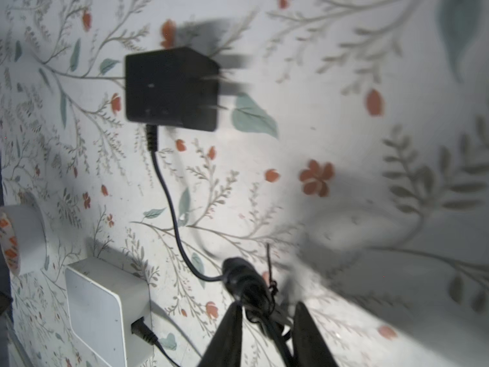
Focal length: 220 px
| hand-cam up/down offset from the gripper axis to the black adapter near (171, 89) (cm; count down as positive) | -8.0 |
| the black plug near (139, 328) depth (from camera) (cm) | 17.4 |
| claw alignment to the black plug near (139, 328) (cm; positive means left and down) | (+10.1, +8.3) |
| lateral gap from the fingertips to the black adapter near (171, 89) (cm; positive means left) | +4.6 |
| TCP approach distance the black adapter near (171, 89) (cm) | 5.6 |
